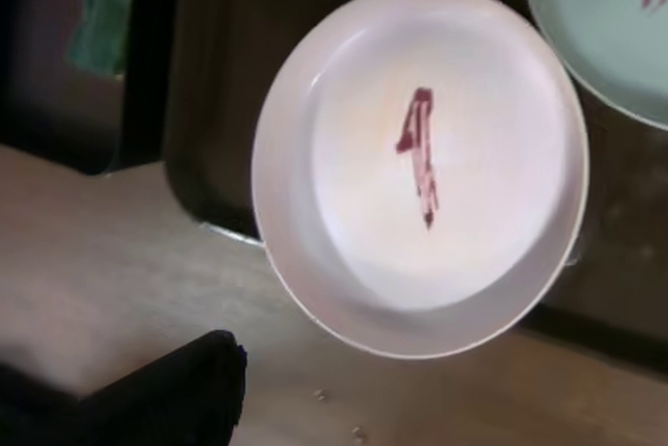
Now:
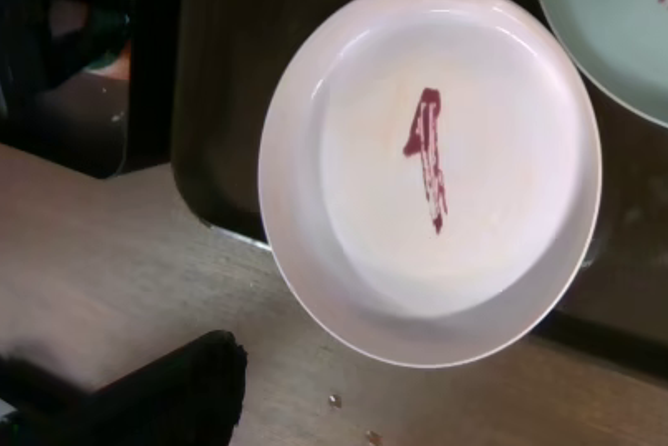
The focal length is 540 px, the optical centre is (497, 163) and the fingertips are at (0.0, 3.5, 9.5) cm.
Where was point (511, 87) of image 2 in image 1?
[502, 87]
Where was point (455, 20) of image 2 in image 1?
[447, 23]
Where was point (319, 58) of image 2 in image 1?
[314, 56]
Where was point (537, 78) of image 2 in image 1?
[527, 79]
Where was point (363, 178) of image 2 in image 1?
[356, 174]
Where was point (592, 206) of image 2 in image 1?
[578, 203]
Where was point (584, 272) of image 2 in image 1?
[570, 267]
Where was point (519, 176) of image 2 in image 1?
[508, 173]
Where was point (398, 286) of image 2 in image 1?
[388, 279]
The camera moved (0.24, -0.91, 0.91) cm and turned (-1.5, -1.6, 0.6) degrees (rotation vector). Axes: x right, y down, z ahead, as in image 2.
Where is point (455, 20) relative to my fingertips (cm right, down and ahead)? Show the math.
In image 1: (447, 23)
Lens distortion: small, but the point shifts too little to triangulate reliably
Depth ~ 26.4 cm
Right of the camera = (x - centre x) * depth / focal length = (455 - 497) * 26.4 / 540 = -2.1 cm
Down from the camera = (y - centre y) * depth / focal length = (20 - 163) * 26.4 / 540 = -7.0 cm
Offset = (right, down, depth) - fingertips = (-2.1, -7.0, 26.4) - (0.0, 3.5, 9.5) = (-2.1, -10.5, 16.9) cm
Between the fingers? no
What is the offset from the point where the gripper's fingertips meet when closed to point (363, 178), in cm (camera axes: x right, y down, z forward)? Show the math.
In image 1: (356, 174)
Lens distortion: small
With the camera's turn undone = (356, 174) rotated by (1.5, 1.6, -0.6) degrees = (372, 161)
Shift in y = 161 - 178 = -17 px
Pixels from centre = 161 - 163 = -2 px
Depth = (focal length * move down - pixels from centre * move ahead) / shift = (540 * (-0.91) - (-2) * 0.91) / (-17) = (-491.4 - (-1.82)) / (-17) = -489.58 / (-17) = 28.8 cm
Right of the camera = (x - centre x) * depth / focal length = (363 - 497) * 28.8 / 540 = -7.1 cm
Down from the camera = (y - centre y) * depth / focal length = (178 - 163) * 28.8 / 540 = 0.8 cm
Offset = (right, down, depth) - fingertips = (-7.1, 0.8, 28.8) - (0.0, 3.5, 9.5) = (-7.1, -2.7, 19.3) cm
Between the fingers? no
